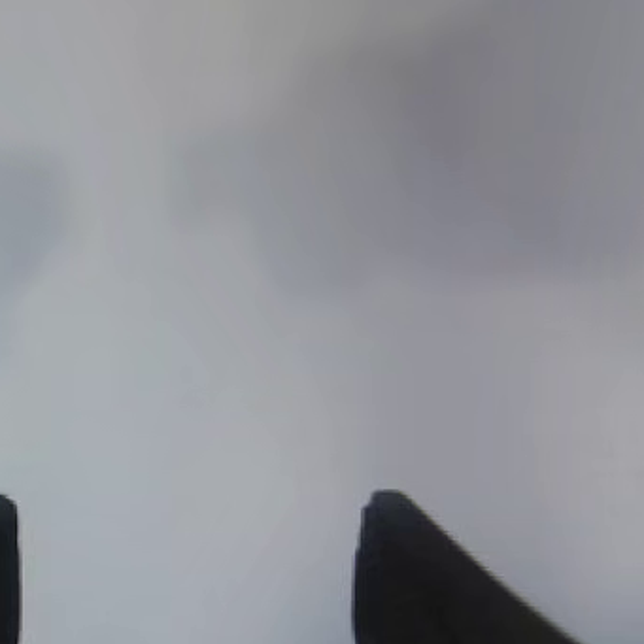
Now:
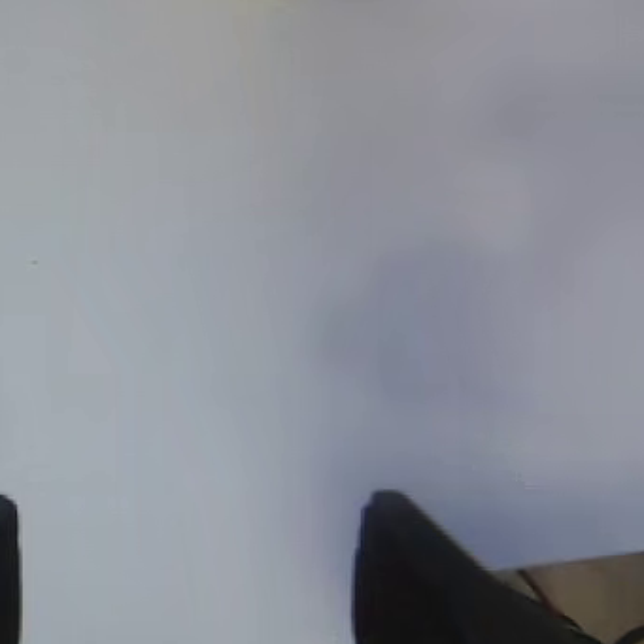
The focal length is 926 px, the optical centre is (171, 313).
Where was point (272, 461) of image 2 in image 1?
[264, 607]
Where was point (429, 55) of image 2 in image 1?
[552, 0]
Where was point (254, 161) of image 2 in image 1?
[272, 167]
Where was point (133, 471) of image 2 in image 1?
[70, 624]
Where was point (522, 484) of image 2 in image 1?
[587, 628]
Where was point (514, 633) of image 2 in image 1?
on the gripper
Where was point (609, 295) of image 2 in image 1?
out of view
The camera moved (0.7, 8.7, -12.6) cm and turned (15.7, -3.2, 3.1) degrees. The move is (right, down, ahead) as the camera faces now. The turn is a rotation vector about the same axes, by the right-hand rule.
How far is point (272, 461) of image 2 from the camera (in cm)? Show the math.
Same point in image 1: (264, 607)
Lens distortion: small
Corrected for the turn = (264, 607) rotated by (-15.7, 3.2, -3.1) degrees = (360, 917)
Parallax in y = 917 - 461 = 456 px
Pixels from centre = 917 - 313 = 604 px
Depth = (focal length × move down - pixels from centre × move ahead) / parallax = (926 × 8.7 - 604 × (-12.6)) / 456 = (8056.2 - (-7610.4)) / 456 = 15666.6 / 456 = 34.4 cm
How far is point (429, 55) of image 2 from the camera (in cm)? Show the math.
Same point in image 1: (552, 0)
Lens distortion: small
Corrected for the turn = (552, 0) rotated by (-15.7, 3.2, -3.1) degrees = (581, 240)
Parallax in y = 240 - 55 = 185 px
Pixels from centre = 240 - 313 = -73 px
Depth = (focal length × move down - pixels from centre × move ahead) / parallax = (926 × 8.7 - (-73) × (-12.6)) / 185 = (8056.2 - 919.8) / 185 = 7136.4 / 185 = 38.6 cm
